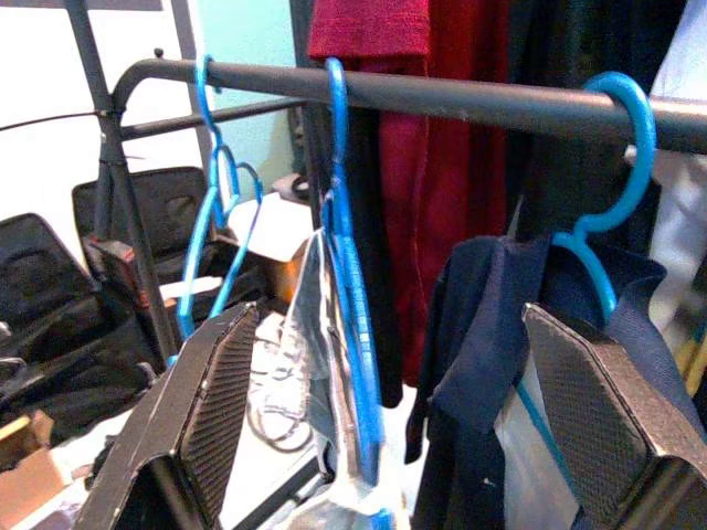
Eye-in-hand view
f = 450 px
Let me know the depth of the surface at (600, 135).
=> 8 inches
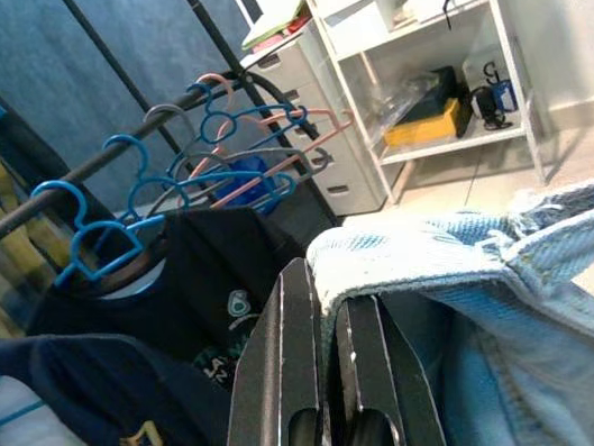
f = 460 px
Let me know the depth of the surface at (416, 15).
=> 56 inches
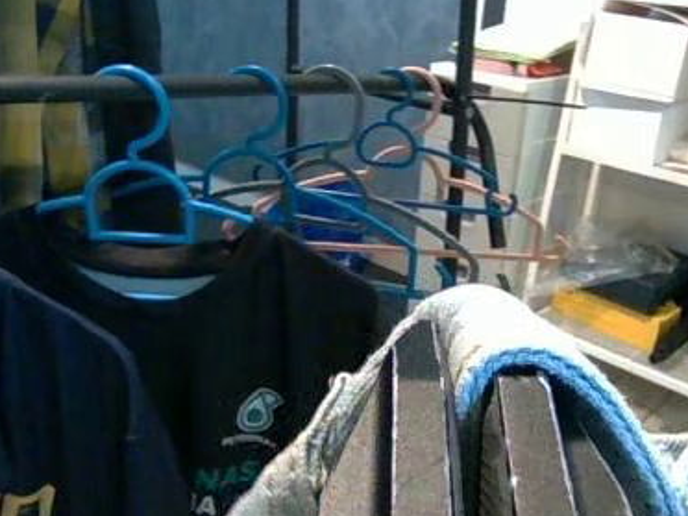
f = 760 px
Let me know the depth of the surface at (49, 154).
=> 24 inches
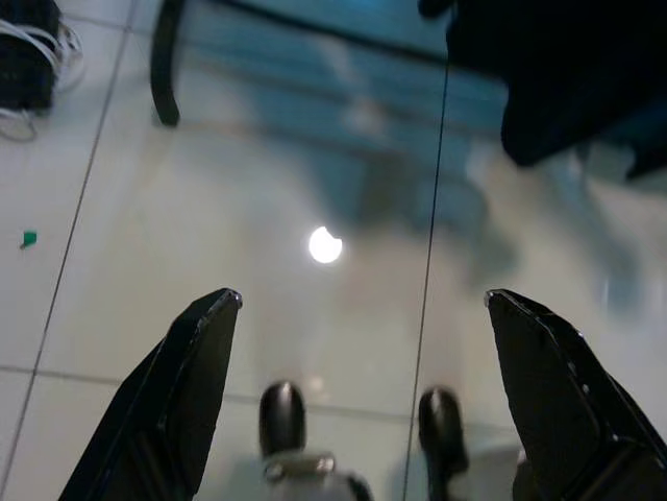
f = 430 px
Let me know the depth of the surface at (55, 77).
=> 27 inches
